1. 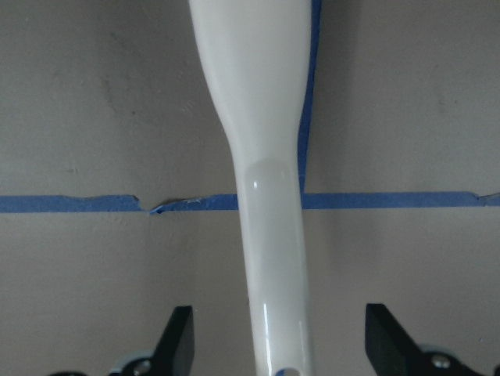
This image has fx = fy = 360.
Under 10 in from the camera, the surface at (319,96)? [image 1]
Yes
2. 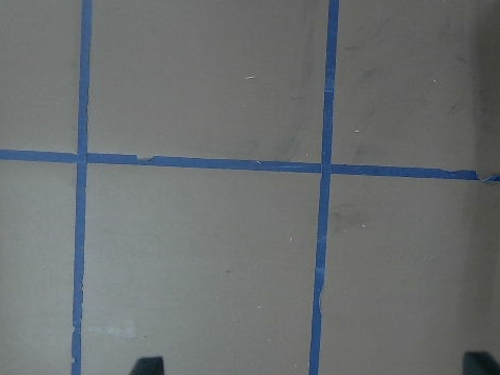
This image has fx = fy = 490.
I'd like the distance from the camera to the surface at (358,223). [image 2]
19.2 in
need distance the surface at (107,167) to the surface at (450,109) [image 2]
13.7 in
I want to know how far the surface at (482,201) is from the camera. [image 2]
19.0 in
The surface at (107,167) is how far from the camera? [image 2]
19.5 in
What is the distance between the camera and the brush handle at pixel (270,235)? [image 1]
5.3 in
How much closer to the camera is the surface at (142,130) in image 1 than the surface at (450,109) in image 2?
11.9 in
